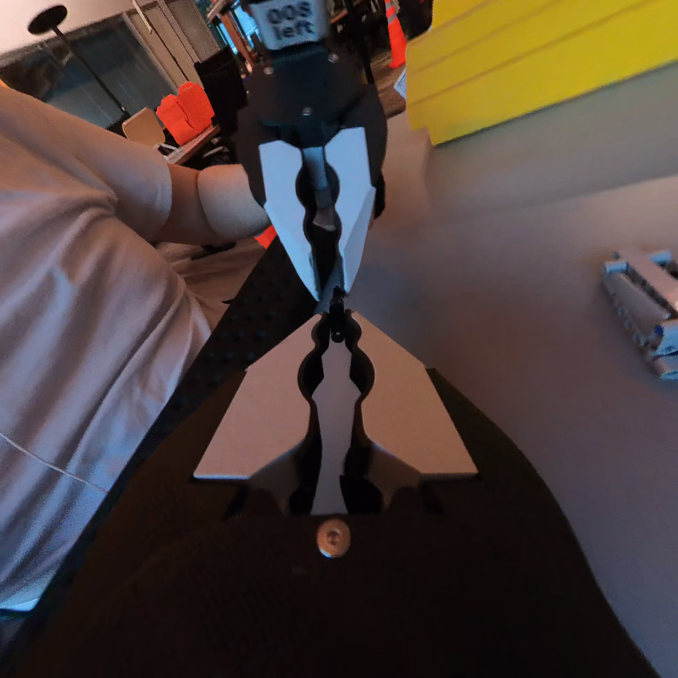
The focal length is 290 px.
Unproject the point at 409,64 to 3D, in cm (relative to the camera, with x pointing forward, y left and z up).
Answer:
(28.6, -7.1, 27.5)

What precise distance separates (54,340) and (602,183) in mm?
408

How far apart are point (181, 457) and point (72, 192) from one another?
12.09 inches

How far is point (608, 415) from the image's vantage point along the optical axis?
4.89 inches

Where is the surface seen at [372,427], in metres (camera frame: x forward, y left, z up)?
(0.075, -0.009, -0.023)

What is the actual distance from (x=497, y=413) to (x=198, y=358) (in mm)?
231

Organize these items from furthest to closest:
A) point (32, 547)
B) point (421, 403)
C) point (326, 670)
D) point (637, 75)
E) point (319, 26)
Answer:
point (637, 75) > point (32, 547) > point (319, 26) > point (421, 403) > point (326, 670)

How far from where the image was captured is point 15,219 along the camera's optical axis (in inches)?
8.09

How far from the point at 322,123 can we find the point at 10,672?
34.0 centimetres

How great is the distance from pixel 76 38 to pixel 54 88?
93.7 cm

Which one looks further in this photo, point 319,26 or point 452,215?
point 452,215

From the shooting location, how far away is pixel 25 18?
3515 millimetres

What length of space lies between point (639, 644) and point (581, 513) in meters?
0.035

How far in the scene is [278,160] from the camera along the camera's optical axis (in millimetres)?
171

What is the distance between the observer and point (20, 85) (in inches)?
145.47

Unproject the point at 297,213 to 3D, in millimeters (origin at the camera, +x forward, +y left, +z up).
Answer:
(163, 24, 72)

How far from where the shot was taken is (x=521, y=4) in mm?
236

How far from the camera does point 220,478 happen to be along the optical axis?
6.4 cm

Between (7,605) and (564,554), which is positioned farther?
(7,605)

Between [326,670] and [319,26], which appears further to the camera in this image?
[319,26]

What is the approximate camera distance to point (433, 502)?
6.0cm

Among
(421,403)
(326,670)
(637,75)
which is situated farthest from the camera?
(637,75)

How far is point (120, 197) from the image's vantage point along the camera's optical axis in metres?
0.321
